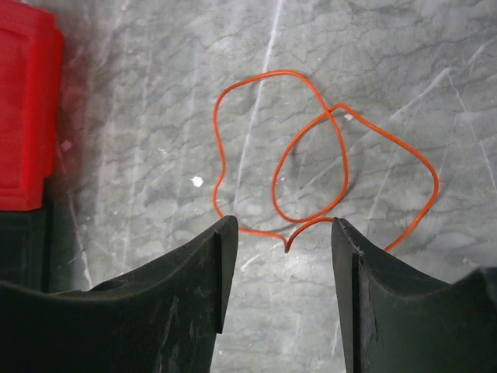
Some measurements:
Tell me how far the end effector's fingertips are from the red square plastic bin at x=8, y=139. (in cm) Roughly is fine. Leave out the unit.
Answer: 17
